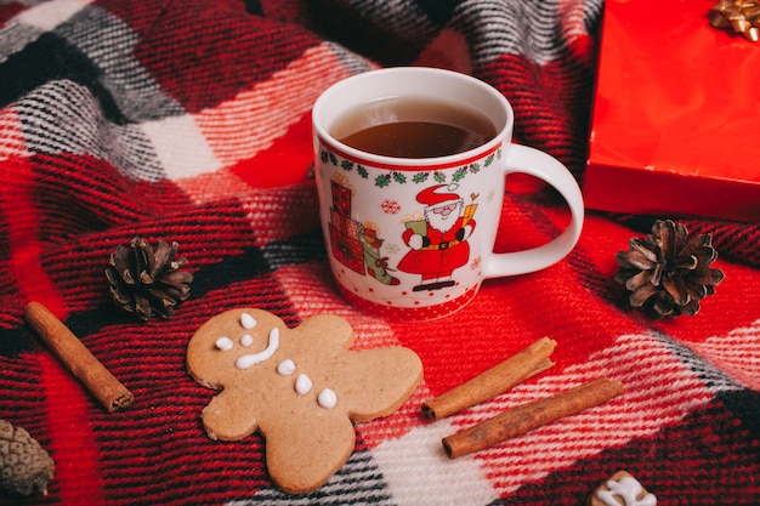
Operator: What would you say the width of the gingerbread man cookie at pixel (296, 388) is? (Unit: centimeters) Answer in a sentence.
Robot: Width-wise, the gingerbread man cookie at pixel (296, 388) comes in at 9 cm.
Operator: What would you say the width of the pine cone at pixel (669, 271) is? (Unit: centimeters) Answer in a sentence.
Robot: Width-wise, the pine cone at pixel (669, 271) comes in at 4 cm.
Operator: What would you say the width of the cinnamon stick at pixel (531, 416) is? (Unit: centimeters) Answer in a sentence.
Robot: Width-wise, the cinnamon stick at pixel (531, 416) comes in at 1 cm.
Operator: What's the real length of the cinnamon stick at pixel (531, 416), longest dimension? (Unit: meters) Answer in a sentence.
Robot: At full length, the cinnamon stick at pixel (531, 416) measures close to 0.07 m.
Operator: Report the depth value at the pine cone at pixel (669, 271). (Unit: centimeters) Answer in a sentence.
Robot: The pine cone at pixel (669, 271) is at a depth of 49 cm.
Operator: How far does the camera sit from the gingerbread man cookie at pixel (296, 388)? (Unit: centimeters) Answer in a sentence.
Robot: The distance from the camera to the gingerbread man cookie at pixel (296, 388) is 45 cm.
